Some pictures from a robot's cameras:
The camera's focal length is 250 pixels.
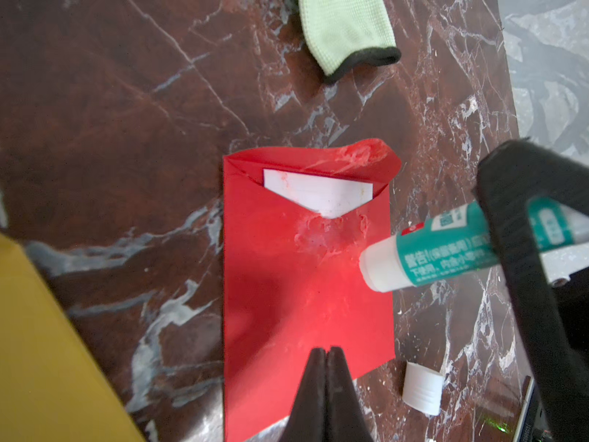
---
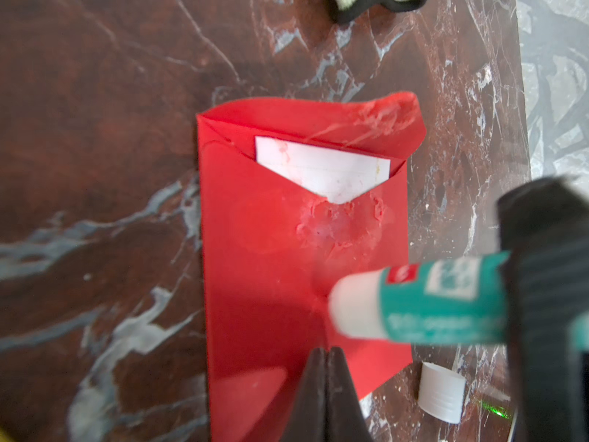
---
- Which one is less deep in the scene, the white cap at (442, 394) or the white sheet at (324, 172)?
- the white sheet
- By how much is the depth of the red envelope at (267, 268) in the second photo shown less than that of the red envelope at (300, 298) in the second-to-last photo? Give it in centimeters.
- 4 centimetres
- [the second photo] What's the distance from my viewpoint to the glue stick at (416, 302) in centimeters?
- 7 centimetres
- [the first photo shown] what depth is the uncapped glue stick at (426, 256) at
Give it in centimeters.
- 9 centimetres
